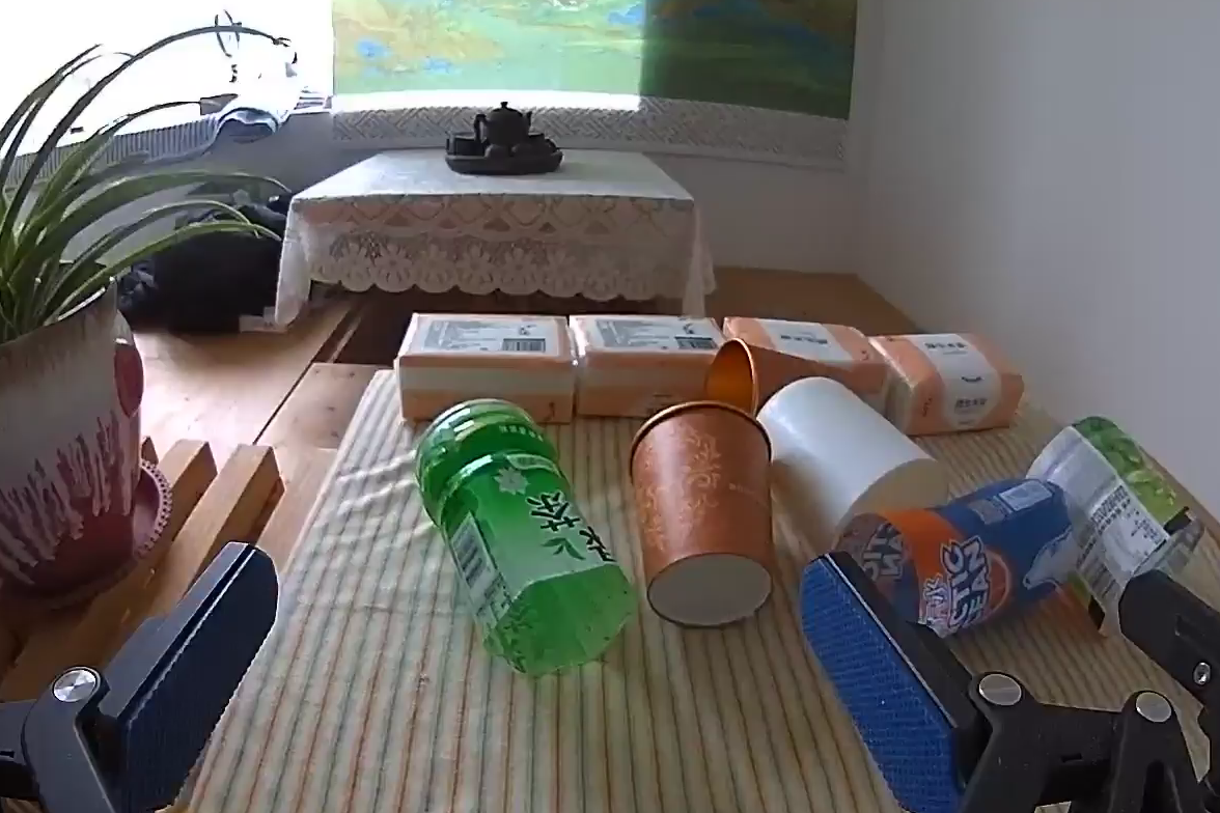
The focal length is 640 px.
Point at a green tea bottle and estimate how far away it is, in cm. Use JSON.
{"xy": [527, 536], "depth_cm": 23.0}
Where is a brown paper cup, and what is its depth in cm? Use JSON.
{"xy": [703, 515], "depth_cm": 24.7}
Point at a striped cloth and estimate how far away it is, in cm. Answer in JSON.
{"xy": [434, 775], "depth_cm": 19.0}
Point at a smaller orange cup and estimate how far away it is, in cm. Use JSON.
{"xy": [735, 374], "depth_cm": 38.6}
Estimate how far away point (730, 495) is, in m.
0.254
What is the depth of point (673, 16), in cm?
151.4
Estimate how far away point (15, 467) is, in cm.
20.5
